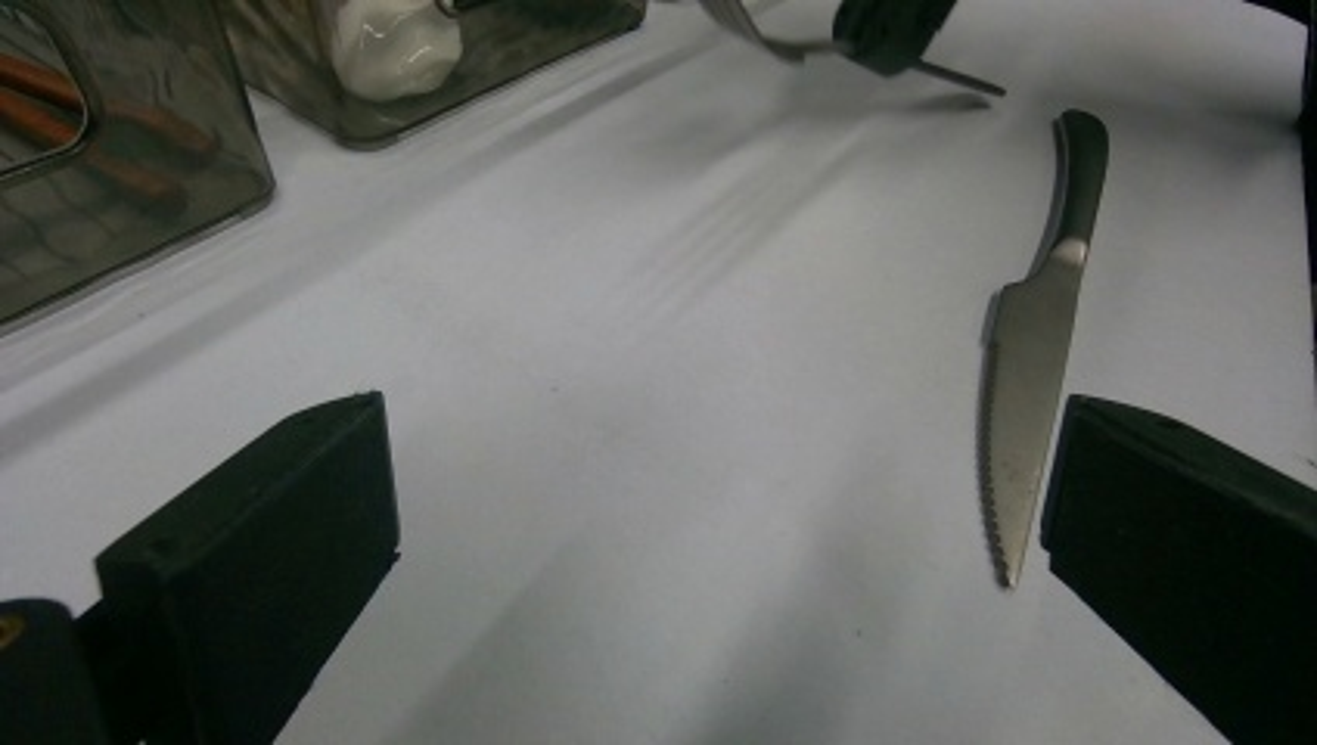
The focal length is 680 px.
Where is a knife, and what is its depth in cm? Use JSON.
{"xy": [1035, 302], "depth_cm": 19.5}
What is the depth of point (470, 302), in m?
0.17
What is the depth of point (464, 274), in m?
0.17
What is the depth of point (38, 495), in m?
0.12
